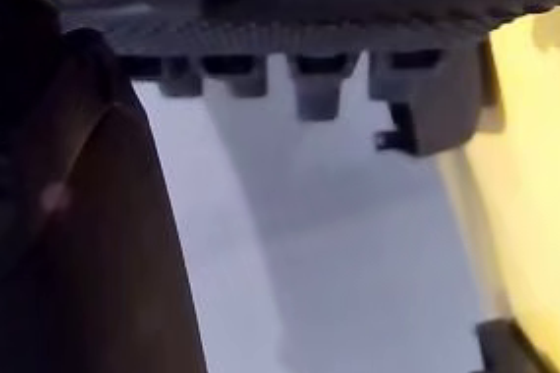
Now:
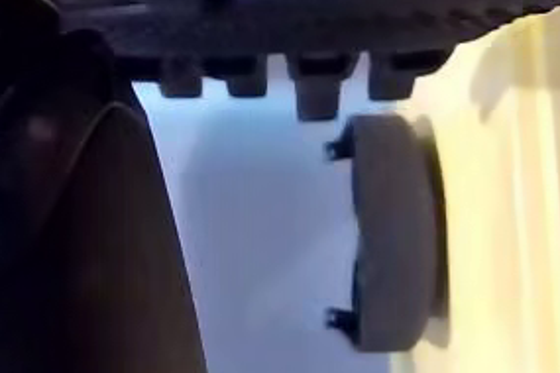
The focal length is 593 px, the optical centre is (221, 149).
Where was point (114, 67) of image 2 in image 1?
on the gripper
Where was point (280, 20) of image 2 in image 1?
on the gripper
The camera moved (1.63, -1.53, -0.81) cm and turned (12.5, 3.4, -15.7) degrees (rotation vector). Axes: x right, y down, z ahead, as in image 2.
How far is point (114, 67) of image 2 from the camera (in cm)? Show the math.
Same point in image 1: it moves with the camera, so can't triangulate
Depth by eye ≈ 7.7 cm
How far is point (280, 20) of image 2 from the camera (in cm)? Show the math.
Same point in image 1: it moves with the camera, so can't triangulate
Depth by eye ≈ 7.6 cm
